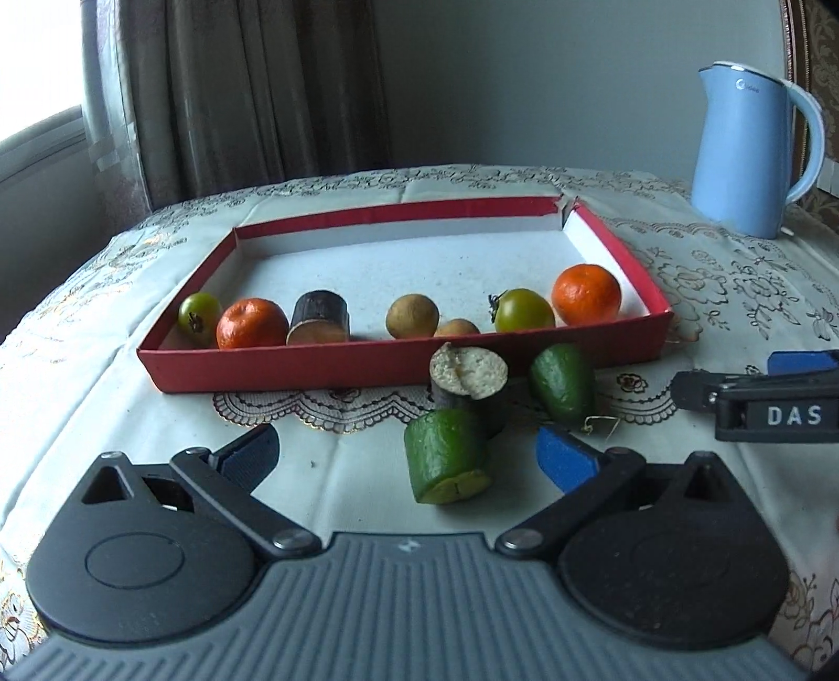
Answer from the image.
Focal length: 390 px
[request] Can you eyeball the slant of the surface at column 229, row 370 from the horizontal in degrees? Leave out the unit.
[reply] 86
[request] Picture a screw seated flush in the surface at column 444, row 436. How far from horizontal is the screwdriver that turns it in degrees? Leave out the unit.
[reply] 80
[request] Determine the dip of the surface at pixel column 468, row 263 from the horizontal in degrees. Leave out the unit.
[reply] 2
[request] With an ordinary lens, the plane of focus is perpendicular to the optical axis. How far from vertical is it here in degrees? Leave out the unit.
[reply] 39
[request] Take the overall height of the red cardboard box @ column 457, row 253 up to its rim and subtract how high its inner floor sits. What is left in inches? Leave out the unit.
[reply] 1.3
